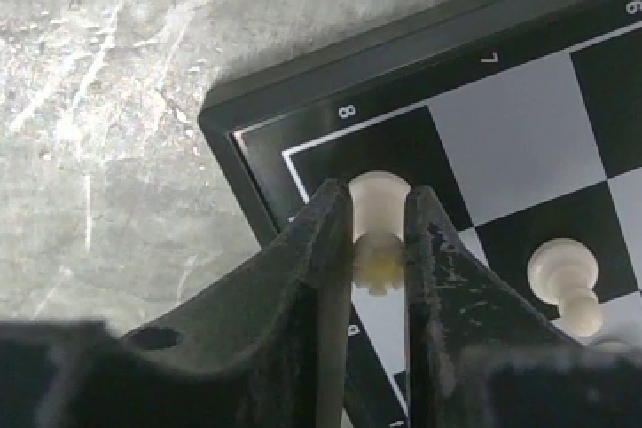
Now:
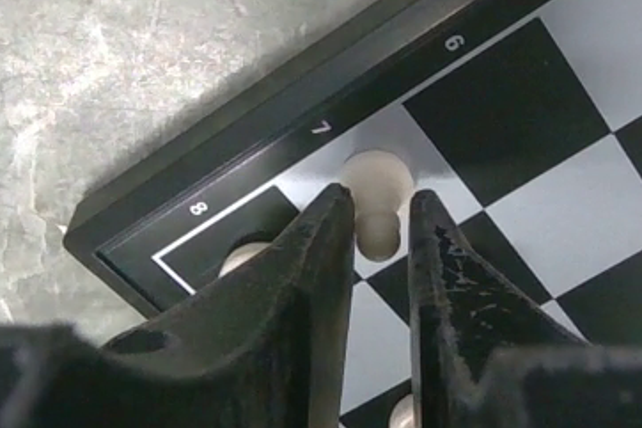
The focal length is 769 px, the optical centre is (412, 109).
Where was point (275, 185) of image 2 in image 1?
[426, 106]
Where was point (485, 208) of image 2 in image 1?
[608, 179]
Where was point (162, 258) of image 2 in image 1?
[291, 156]
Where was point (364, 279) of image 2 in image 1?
[474, 227]
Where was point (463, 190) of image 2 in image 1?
[594, 156]
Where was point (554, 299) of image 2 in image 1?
[639, 291]
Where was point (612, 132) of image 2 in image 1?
out of view
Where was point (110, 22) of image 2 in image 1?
out of view
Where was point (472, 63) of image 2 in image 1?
out of view
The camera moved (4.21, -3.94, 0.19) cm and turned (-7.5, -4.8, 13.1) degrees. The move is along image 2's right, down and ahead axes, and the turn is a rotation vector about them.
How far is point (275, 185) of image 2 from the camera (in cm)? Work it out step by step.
In image 1: (426, 106)
Lens distortion: small
With the camera's turn undone = (426, 106) rotated by (7.5, 4.8, -13.1) degrees = (478, -5)
Disparity in x = 478 - 275 = 203 px
Pixels from centre = 478 - 412 = 66 px
Depth = (focal length * move right - pixels from centre * move ahead) / disparity = (769 * 4.21 - 66 * 0.19) / 203 = (3237.49 - 12.54) / 203 = 3224.95 / 203 = 15.9 cm
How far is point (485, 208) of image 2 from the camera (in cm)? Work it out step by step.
In image 1: (608, 179)
Lens distortion: small
With the camera's turn undone = (608, 179) rotated by (7.5, 4.8, -13.1) degrees = (677, 25)
Disparity in x = 677 - 485 = 192 px
Pixels from centre = 677 - 412 = 265 px
Depth = (focal length * move right - pixels from centre * move ahead) / disparity = (769 * 4.21 - 265 * 0.19) / 192 = (3237.49 - 50.35) / 192 = 3187.14 / 192 = 16.6 cm
